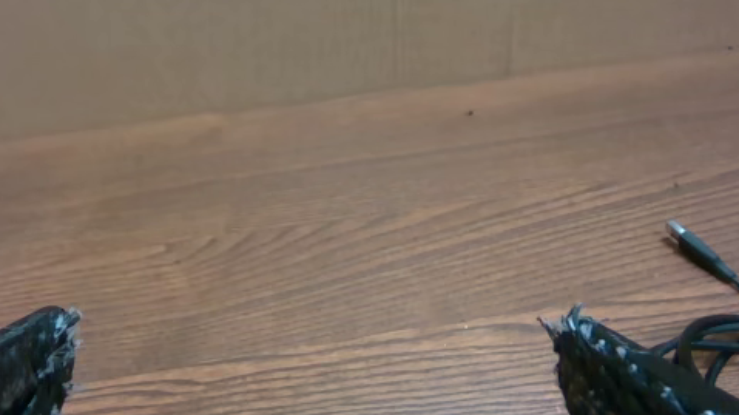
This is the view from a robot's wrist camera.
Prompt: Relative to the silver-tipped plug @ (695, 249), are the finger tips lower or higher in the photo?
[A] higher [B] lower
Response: [B] lower

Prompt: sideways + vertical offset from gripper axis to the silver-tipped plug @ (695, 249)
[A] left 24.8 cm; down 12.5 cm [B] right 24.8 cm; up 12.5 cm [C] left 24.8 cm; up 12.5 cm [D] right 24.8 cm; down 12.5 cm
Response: [D] right 24.8 cm; down 12.5 cm

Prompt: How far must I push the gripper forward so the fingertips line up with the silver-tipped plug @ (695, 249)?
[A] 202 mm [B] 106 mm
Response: [A] 202 mm

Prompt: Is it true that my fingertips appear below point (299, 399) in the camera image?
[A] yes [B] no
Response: [B] no

